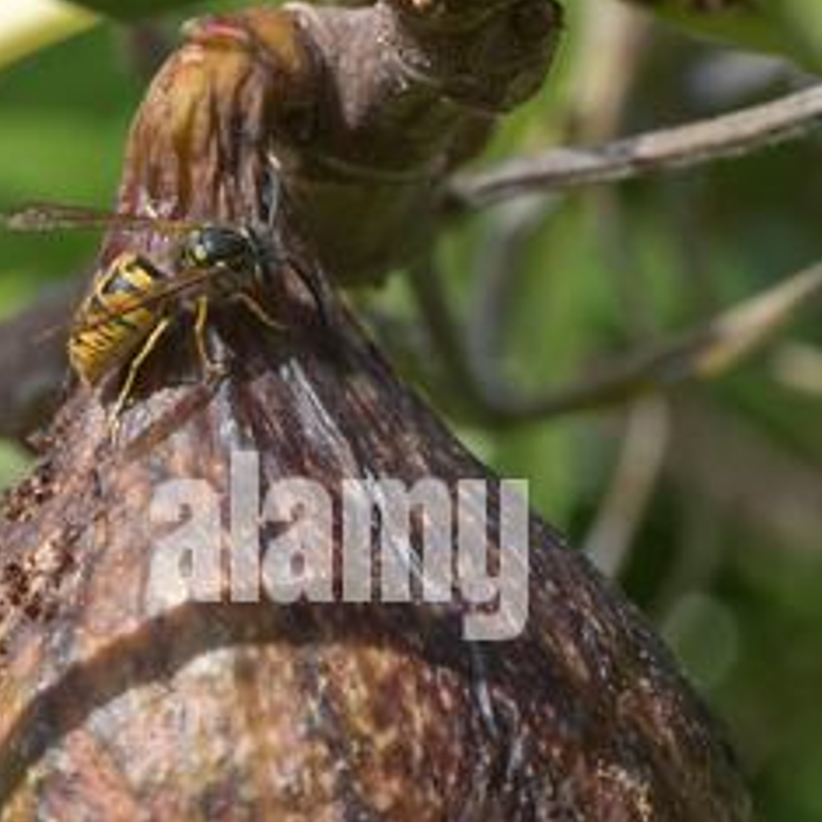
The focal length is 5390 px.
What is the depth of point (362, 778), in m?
0.273
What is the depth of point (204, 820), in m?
0.271
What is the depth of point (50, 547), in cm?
28.4
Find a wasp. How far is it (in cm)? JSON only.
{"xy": [155, 292], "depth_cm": 28.5}
